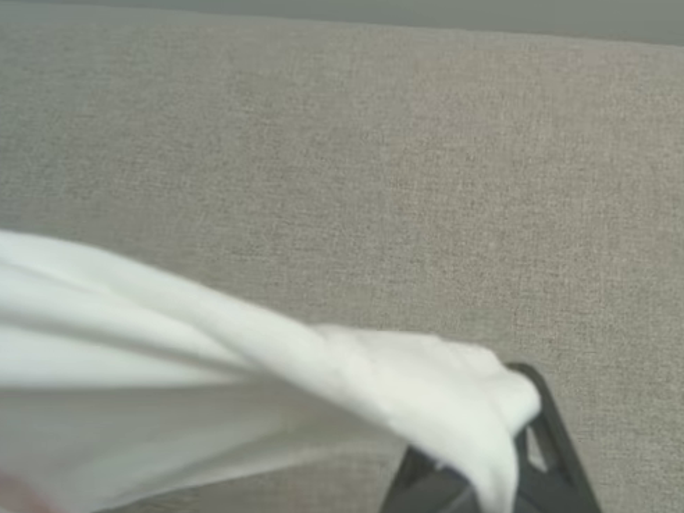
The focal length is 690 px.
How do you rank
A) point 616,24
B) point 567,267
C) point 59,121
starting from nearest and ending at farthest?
point 567,267 < point 59,121 < point 616,24

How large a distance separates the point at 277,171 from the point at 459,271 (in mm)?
118

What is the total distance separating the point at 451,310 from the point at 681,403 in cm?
11.7

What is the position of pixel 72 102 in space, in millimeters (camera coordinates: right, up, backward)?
(-154, 89, -440)

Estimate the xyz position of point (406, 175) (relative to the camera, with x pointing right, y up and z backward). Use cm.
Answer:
(3.6, 4.4, -37.9)

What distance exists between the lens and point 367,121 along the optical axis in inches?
15.99

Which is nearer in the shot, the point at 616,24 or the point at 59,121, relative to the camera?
the point at 59,121

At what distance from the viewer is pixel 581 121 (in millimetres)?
391

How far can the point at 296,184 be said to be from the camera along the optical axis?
383 mm

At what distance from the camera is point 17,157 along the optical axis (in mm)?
415

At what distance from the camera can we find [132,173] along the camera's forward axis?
399 millimetres

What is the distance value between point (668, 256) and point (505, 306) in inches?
3.63

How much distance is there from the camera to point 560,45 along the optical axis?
0.449 m

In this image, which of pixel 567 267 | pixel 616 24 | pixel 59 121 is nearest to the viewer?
pixel 567 267

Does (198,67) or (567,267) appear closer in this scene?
(567,267)

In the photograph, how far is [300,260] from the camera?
0.353m

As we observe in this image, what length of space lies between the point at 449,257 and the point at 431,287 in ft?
0.064

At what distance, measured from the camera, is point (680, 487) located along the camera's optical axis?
0.884 ft

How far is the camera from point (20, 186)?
0.402 meters

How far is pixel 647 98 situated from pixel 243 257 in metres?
0.258

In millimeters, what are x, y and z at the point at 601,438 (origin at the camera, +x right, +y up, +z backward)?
(115, -81, -285)

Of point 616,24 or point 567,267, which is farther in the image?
point 616,24

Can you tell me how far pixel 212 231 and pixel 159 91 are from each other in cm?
11.7
